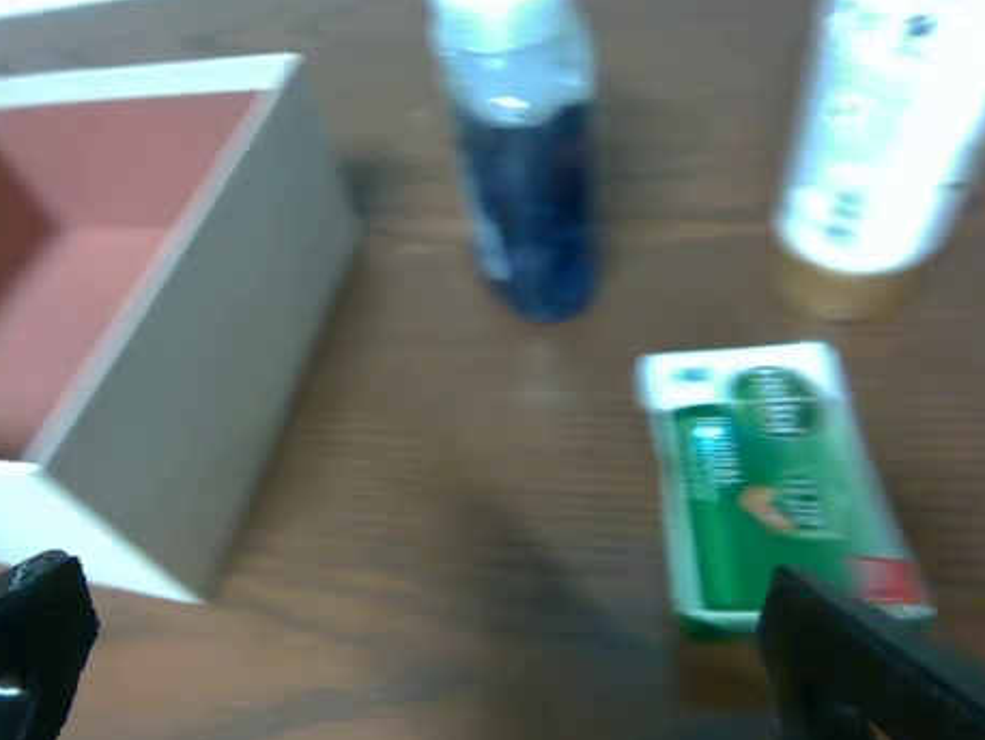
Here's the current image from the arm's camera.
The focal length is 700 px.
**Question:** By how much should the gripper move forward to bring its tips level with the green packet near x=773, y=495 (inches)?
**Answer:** That'd be 3.1 inches.

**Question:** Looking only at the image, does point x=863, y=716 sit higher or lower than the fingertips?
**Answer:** Point x=863, y=716 is lower in the image.

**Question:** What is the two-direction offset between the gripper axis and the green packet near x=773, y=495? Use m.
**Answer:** Move 0.092 meters to the right and 0.035 meters down.

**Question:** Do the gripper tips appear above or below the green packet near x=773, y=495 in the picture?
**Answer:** The gripper tips appear below the green packet near x=773, y=495 in the picture.

